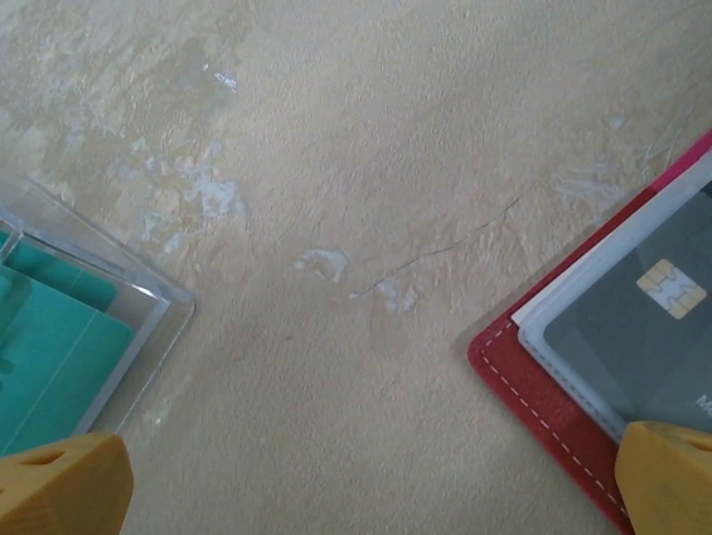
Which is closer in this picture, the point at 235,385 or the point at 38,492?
the point at 38,492

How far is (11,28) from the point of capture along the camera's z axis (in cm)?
21.7

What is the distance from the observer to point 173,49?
0.180m

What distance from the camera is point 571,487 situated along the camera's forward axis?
10.2 centimetres

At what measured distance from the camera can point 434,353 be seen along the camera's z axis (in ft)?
0.390

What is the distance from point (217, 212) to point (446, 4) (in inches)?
3.72

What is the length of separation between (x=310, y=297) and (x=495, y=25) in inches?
3.72

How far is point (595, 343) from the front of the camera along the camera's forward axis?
3.98 inches

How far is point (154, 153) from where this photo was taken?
16.8cm

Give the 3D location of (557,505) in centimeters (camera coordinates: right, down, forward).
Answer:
(4.2, 5.0, 10.2)

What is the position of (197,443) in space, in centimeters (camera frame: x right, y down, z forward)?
(-4.2, 4.7, 13.1)

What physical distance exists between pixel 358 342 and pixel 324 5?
114mm

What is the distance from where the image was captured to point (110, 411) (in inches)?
5.46

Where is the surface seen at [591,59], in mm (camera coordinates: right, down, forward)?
(63, -55, 129)

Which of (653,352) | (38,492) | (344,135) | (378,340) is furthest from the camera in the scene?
(344,135)

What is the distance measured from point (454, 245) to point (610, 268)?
3.7 cm

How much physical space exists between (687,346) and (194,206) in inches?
5.34

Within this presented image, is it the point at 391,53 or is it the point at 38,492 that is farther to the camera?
the point at 391,53

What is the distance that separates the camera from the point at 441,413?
0.114 metres

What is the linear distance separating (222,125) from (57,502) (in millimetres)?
120

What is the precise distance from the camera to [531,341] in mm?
106

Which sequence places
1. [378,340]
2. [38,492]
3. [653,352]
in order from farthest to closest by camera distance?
[378,340], [653,352], [38,492]

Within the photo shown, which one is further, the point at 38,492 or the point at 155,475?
the point at 155,475
